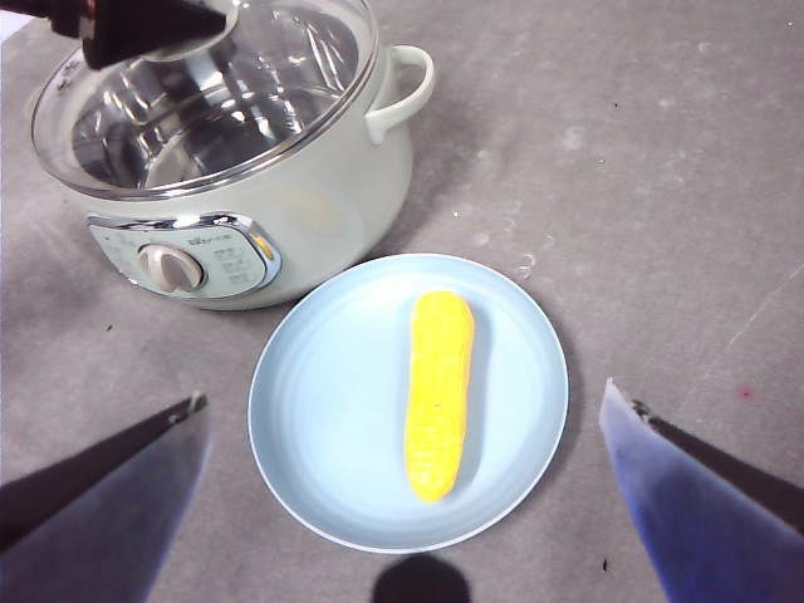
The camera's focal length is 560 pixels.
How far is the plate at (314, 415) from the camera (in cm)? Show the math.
Physical size ≈ 19.7 cm
Opposite edges: (264, 476), (555, 331)
Apparent size = √((555 - 264)² + (476 - 331)²) = 325 px
Depth = focal length · physical size / apparent size = 560 · 19.7 / 325 = 33.9 cm
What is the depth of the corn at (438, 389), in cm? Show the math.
Physical size ≈ 12.9 cm
Opposite edges: (432, 502), (444, 292)
Apparent size = √((444 - 432)² + (502 - 292)²) = 210 px
Depth = focal length · physical size / apparent size = 560 · 12.9 / 210 = 34.4 cm
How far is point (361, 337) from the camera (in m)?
0.399
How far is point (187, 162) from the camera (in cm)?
47.5
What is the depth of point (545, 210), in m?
0.441
